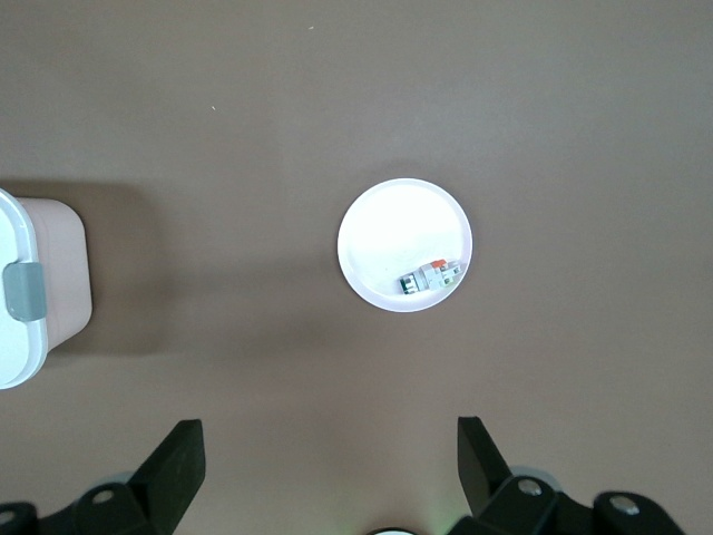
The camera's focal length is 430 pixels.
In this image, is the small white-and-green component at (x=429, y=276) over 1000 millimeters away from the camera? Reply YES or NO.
NO.
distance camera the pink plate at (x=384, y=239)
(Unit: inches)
About 23.7 inches.
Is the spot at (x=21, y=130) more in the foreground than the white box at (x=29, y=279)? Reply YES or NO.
NO.
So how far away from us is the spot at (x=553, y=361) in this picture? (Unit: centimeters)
About 63.6 centimeters.
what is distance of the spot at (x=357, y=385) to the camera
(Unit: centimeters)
About 64.6 centimeters.
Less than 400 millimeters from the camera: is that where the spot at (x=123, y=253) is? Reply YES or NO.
NO.
